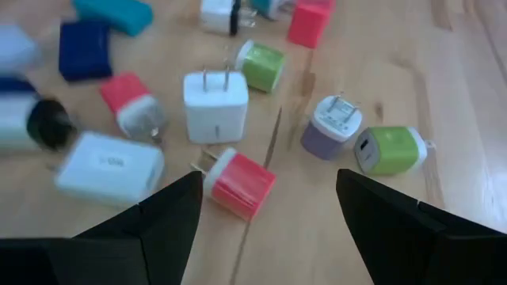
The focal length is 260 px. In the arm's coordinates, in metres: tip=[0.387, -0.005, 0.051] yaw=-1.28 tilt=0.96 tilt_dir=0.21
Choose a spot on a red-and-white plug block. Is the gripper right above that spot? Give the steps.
Red-and-white plug block: pixel (238, 182)
Spot straight below the gripper: (258, 226)
Gap right in the picture ≈ -0.015 m
Gap up in the picture ≈ 0.018 m
Picture right, in the arm's axes = (cos(yaw), sin(yaw)) = (cos(-1.28), sin(-1.28)) = (0.287, -0.958)
Picture up, in the arm's axes = (-sin(yaw), cos(yaw)) = (0.958, 0.287)
Move = gap right × picture right + gap up × picture up = -0.015 × (0.287, -0.958) + 0.018 × (0.958, 0.287) = (0.013, 0.020) m
Goal = tip + move = (0.387, -0.005) + (0.013, 0.020) = (0.400, 0.015) m
Length of the move = √(0.013² + 0.020²) = 0.024 m
Lined up (within 0.02 m)? 0.024 ≥ 0.02, so no
